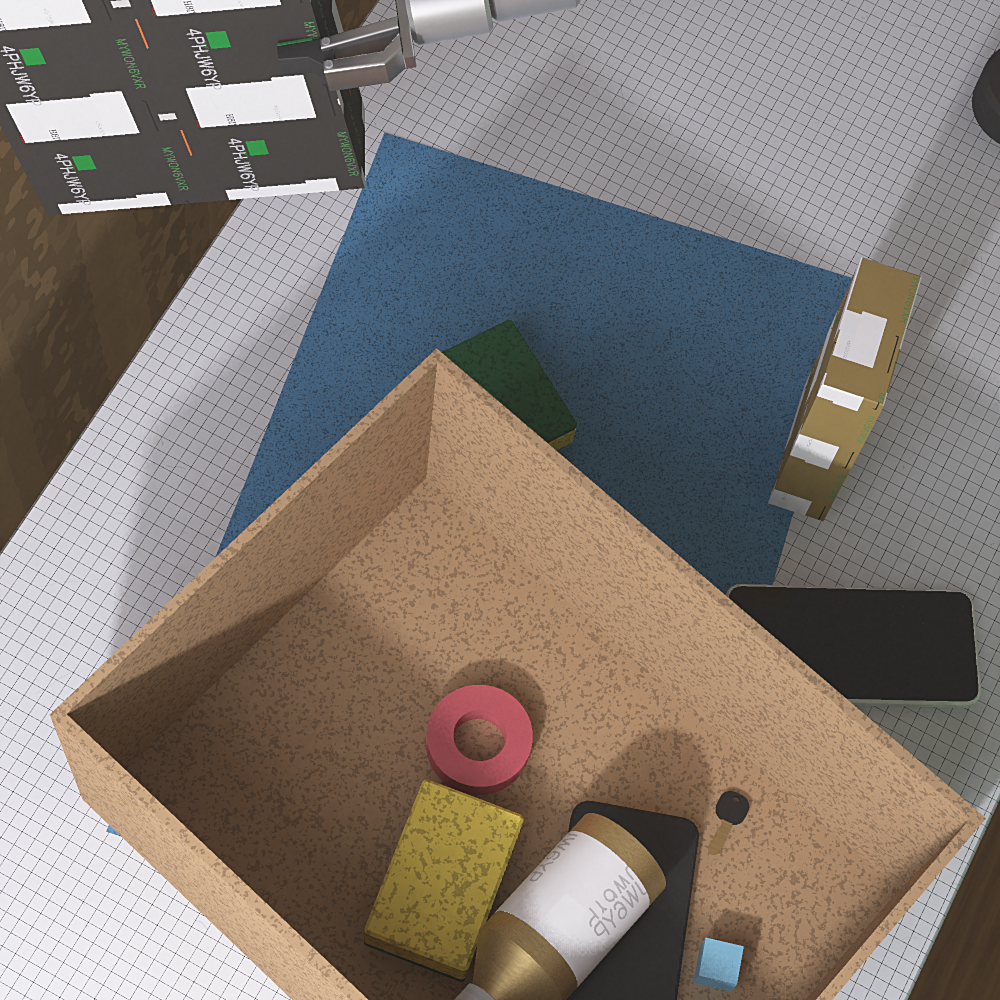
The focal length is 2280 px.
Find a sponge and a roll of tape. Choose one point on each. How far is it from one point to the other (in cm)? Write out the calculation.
Sponge: pixel (443, 880), depth ≈ 131.7 cm
Roll of tape: pixel (493, 712), depth ≈ 137.5 cm
Offset across the image ≈ 9.6 cm
Depth offset = 137.5 - 131.7 = 5.8 cm
Total distance = √(offset across the image² + depth offset²) = √(9.6² + 5.8²) = 11.2 cm
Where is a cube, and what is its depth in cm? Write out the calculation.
Location: (718, 964)
Edges: (713, 987), (723, 942)
Apparent span = √((723 - 713)² + (987 - 942)²) = 46 px
Real span ≈ 2.6 cm
Distance = focal length · real span / apparent span = 2280 · 2.6 / 46 = 128.9 cm
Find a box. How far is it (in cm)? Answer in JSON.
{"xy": [845, 388], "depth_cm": 130.1}
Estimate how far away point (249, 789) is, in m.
1.366
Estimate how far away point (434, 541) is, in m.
1.435
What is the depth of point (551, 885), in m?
1.284
